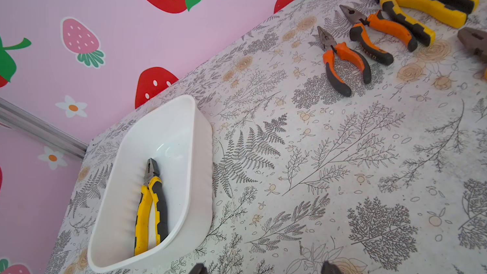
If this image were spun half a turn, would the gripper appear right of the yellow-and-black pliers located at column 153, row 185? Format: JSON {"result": "no"}
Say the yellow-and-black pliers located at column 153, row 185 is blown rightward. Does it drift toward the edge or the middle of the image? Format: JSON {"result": "the middle"}
